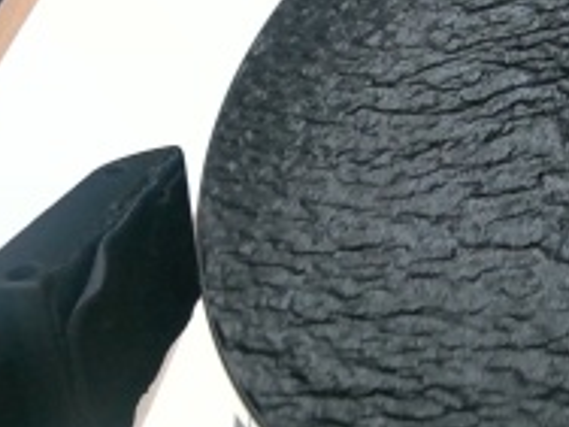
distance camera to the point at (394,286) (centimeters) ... 16.1
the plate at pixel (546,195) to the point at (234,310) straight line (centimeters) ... 8.5
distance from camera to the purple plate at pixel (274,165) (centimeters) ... purple plate not visible
